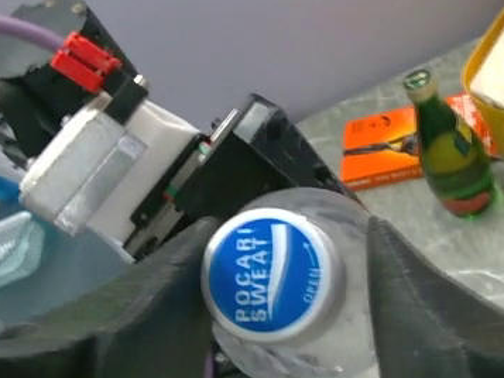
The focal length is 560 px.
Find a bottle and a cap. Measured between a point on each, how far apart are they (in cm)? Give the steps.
Bottle: pixel (456, 164), depth: about 54.2 cm
Cap: pixel (274, 271), depth: about 11.7 cm
Difference across the image: about 15.1 cm
Depth difference = 54.2 - 11.7 = 42.5 cm
Distance = sqrt(difference across the image^2 + depth difference^2) = sqrt(15.1^2 + 42.5^2) = 45.1 cm
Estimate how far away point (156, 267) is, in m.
0.105
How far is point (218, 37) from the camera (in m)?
0.763
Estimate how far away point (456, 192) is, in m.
0.567
